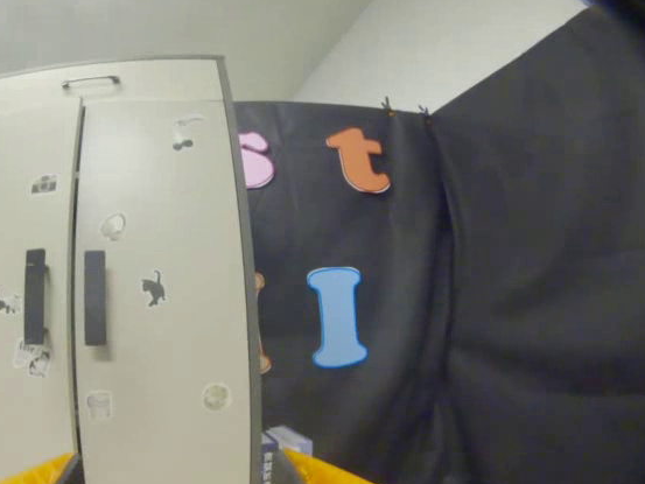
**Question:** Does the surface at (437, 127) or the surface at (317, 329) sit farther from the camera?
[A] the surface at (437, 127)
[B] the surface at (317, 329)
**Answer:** [A]

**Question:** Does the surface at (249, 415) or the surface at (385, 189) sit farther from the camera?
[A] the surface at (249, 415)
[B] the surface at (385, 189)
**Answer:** [B]

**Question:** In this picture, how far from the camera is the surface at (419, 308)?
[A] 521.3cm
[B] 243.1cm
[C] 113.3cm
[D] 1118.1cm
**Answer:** [C]

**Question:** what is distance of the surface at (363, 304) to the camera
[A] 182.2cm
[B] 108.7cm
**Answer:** [B]

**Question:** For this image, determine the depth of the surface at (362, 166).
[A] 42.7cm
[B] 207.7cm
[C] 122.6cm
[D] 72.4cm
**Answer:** [C]

